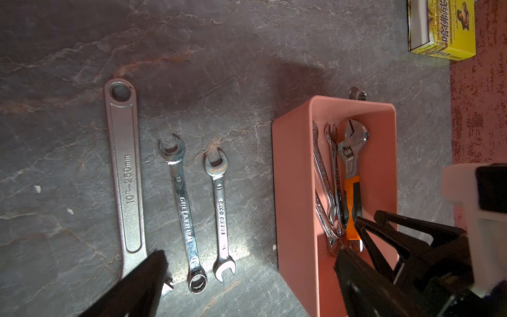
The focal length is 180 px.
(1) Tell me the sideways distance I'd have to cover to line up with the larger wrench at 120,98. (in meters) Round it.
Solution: left 0.13m
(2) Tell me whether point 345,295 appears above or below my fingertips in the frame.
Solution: below
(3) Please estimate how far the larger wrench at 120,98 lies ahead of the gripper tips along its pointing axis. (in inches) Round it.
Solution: approximately 5in
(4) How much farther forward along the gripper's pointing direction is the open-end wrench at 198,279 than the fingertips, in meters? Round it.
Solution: approximately 0.06m
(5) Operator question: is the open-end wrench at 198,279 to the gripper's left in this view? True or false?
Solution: true
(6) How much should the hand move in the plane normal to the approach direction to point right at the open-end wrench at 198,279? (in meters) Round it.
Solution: left 0.06m / down 0.13m
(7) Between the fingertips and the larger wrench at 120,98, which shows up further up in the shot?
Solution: the larger wrench at 120,98
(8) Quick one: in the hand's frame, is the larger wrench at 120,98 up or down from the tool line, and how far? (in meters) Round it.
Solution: up 0.06m
